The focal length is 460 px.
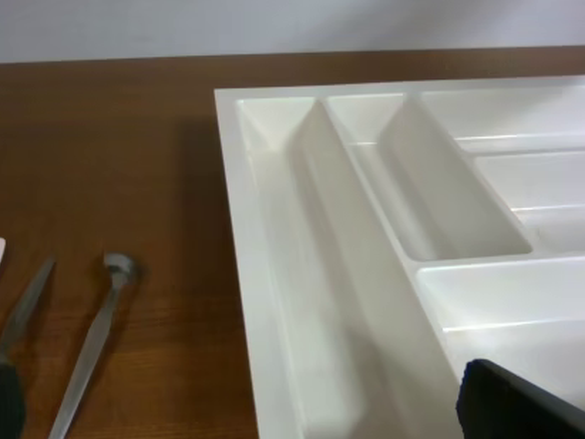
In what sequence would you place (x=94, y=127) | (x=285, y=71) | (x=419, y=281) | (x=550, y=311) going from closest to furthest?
(x=419, y=281), (x=550, y=311), (x=94, y=127), (x=285, y=71)

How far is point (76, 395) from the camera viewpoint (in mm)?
234

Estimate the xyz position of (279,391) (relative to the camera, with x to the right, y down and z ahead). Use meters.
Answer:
(-0.006, 0.072, 0.195)

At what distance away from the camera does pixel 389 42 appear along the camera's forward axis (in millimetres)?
625

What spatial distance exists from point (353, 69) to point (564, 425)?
0.550 m

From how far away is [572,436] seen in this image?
0.069m

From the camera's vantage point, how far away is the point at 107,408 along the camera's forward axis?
232 millimetres

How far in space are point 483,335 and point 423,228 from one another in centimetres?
9.8

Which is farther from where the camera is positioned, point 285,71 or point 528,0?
point 528,0

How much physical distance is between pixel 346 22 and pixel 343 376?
0.479 metres

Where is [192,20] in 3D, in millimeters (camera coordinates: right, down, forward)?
(-123, -243, 557)

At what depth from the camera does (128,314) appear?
0.914 ft

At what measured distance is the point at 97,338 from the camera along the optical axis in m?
0.261

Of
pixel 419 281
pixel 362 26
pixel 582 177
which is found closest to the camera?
pixel 419 281

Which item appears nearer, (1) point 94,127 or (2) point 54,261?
(2) point 54,261

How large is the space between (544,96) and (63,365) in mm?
457

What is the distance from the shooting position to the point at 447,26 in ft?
2.054

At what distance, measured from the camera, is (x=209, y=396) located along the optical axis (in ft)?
0.797

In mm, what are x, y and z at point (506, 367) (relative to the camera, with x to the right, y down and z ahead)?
(120, 83, 272)

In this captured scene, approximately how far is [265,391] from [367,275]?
0.409 feet

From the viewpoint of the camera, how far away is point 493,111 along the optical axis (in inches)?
17.62

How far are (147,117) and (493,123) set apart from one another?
33.6 cm

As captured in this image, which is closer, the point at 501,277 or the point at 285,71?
the point at 501,277
